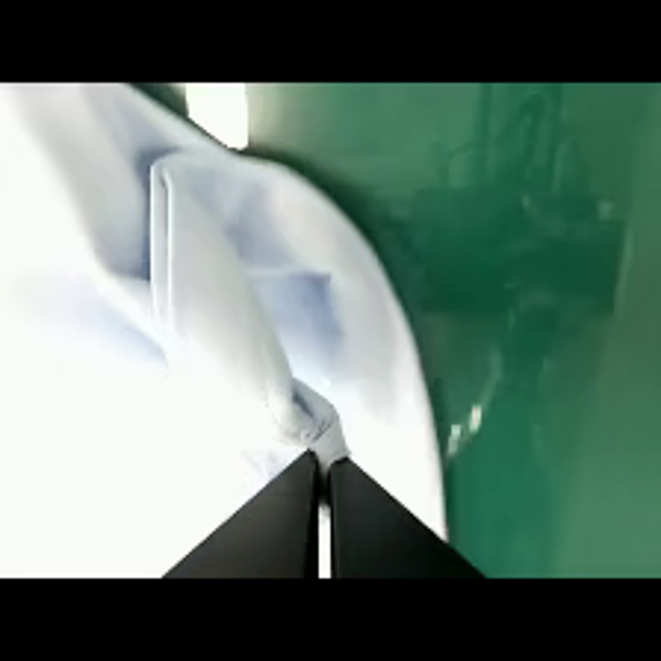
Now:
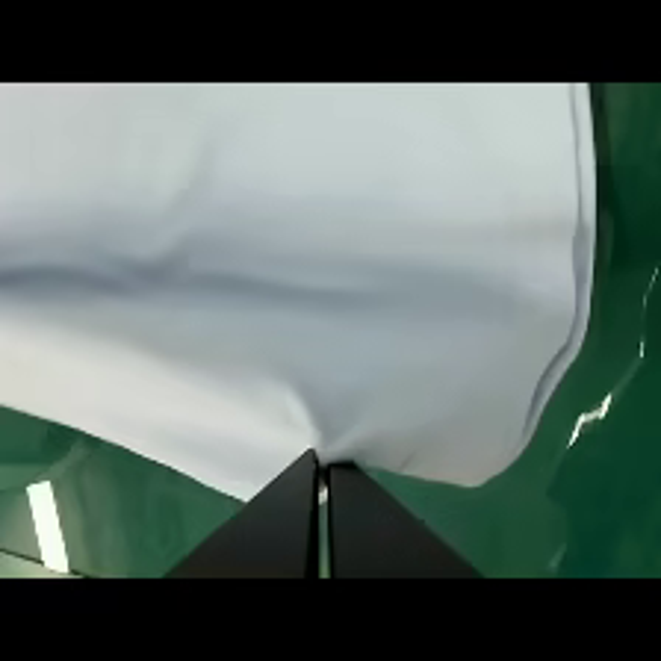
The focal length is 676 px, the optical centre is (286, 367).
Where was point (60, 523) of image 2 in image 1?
out of view
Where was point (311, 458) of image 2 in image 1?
on the gripper
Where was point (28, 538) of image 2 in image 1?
out of view
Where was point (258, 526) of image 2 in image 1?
on the gripper
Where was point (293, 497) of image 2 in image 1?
on the gripper
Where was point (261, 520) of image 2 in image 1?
on the gripper
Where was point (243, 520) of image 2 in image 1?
on the gripper
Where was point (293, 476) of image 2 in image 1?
on the gripper
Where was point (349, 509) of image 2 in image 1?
on the gripper
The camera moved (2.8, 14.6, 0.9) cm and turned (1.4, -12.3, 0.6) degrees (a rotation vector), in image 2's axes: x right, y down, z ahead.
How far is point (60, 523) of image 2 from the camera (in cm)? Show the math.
In image 1: out of view, so can't triangulate
Depth by eye ≈ 45.0 cm
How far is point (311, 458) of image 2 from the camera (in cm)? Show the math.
In image 1: it moves with the camera, so can't triangulate
Depth by eye ≈ 15.8 cm
